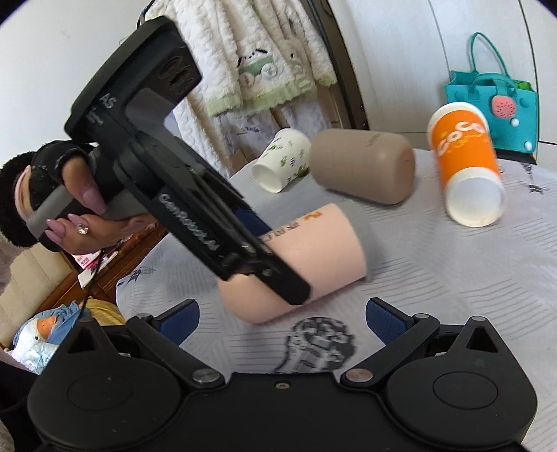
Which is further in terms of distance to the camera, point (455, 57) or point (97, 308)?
point (97, 308)

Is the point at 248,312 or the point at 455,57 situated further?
the point at 455,57

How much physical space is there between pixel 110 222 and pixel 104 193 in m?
0.02

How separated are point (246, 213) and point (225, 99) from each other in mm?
555

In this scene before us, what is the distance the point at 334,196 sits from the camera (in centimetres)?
30.7

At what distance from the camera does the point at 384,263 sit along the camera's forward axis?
0.673ft

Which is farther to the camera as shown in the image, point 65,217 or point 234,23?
point 234,23

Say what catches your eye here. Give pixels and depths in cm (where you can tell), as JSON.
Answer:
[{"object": "pink cup", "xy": [327, 254], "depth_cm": 16.6}, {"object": "teal bag", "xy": [494, 104]}]

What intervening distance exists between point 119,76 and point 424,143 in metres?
1.01

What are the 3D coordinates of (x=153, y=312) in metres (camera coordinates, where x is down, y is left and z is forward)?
(0.078, 0.140, 0.255)

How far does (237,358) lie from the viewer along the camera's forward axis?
7.13 inches

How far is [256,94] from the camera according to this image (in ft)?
2.24

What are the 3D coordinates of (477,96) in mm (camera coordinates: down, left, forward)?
(-392, -530, 460)

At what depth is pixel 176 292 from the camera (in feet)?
0.88

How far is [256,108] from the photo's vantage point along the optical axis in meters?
0.70

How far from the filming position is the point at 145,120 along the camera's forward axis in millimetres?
127

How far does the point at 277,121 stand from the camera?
1257mm

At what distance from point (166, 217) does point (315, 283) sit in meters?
0.10
